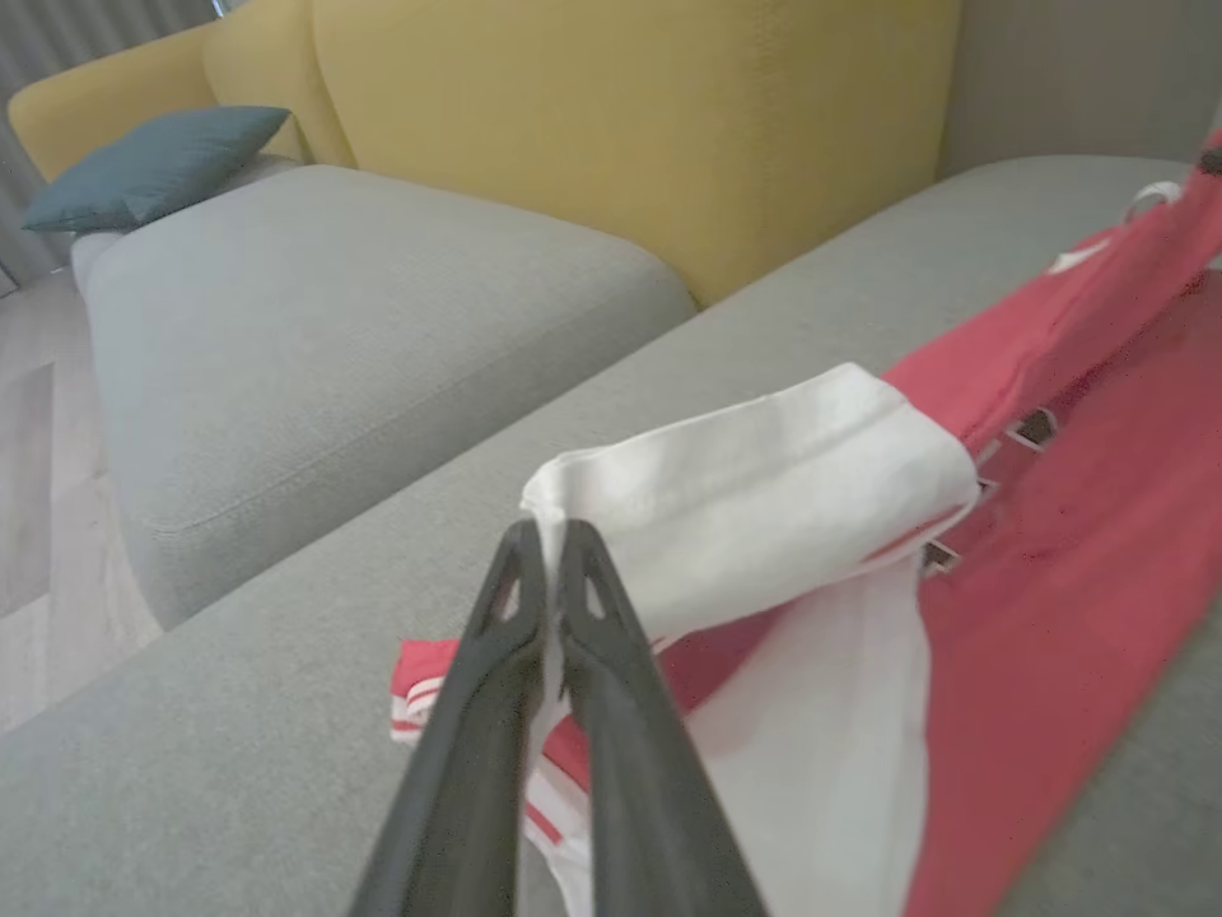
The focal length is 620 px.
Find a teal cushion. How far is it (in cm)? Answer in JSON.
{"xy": [154, 158], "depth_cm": 128.3}
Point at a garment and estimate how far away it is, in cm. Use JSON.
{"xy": [1071, 575], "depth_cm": 20.4}
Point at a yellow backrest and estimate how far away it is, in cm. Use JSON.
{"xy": [625, 116], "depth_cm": 62.0}
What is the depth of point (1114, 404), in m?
0.250
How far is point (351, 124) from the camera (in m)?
1.246
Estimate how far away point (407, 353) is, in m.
0.532
